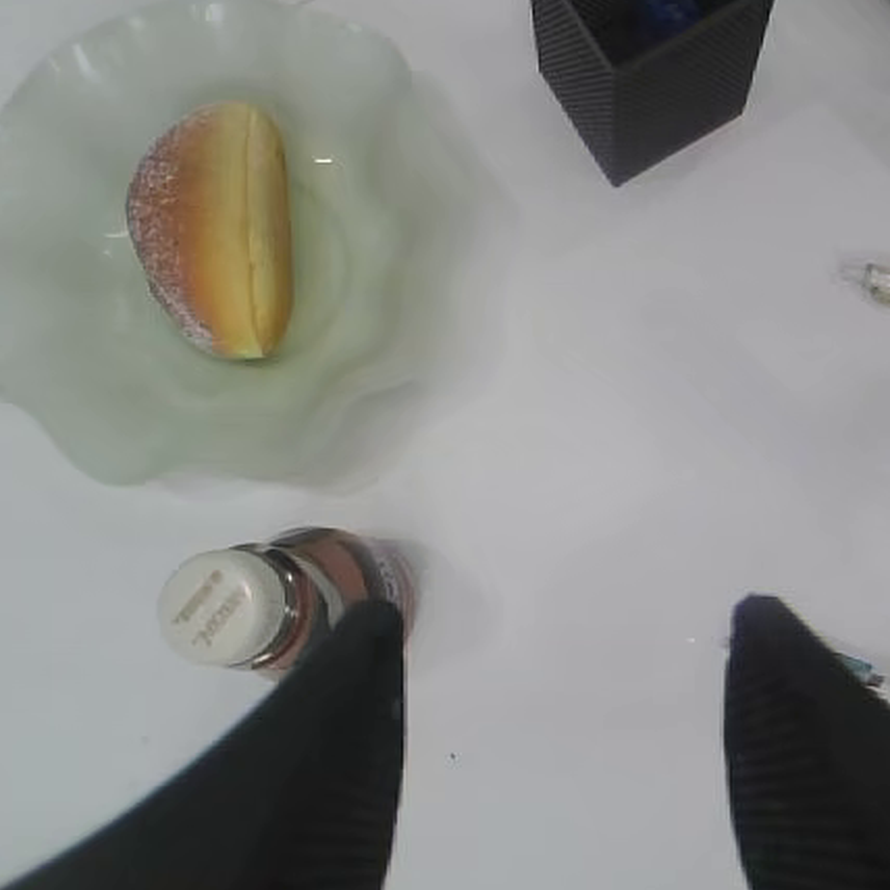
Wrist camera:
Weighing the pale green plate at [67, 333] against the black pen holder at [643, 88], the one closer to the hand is the black pen holder.
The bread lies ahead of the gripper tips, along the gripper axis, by 31.9cm.
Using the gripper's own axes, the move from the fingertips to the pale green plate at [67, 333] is 21.4cm left, 6.1cm down and 32.9cm forward.
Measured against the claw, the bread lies left.
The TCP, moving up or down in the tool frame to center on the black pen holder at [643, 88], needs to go 4.4cm up.
